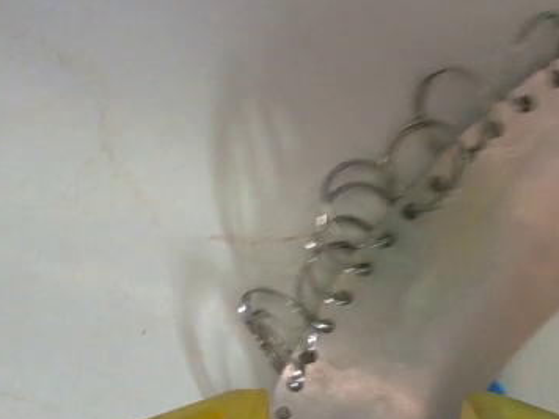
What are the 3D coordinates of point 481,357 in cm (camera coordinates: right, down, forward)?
(5.6, 4.1, 16.7)

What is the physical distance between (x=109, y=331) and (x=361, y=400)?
7.8 cm

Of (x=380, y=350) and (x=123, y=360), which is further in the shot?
(x=123, y=360)

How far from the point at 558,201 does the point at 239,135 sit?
0.282 feet

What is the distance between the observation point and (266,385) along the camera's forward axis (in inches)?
7.28

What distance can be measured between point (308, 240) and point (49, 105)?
0.082m

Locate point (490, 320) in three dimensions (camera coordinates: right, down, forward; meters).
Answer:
(0.058, 0.031, 0.164)

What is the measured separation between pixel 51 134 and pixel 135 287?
0.050m

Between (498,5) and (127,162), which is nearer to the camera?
(498,5)

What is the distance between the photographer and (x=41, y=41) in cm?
17.6

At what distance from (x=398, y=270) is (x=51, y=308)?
0.347ft

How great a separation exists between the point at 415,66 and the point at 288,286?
7.0 centimetres

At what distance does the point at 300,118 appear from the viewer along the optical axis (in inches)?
6.44

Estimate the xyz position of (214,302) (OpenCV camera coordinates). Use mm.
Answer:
(-18, 27, 182)

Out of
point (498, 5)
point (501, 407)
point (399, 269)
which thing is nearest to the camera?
point (501, 407)

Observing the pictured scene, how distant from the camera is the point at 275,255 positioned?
174mm

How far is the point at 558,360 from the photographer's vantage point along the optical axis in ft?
0.531

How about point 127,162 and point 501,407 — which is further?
point 127,162

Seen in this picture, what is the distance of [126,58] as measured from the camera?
6.76 inches

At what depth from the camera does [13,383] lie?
0.676ft

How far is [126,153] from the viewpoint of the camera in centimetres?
17.8

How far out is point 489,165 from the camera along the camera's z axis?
0.507 ft

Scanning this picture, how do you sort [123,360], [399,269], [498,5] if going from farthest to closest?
[123,360]
[399,269]
[498,5]
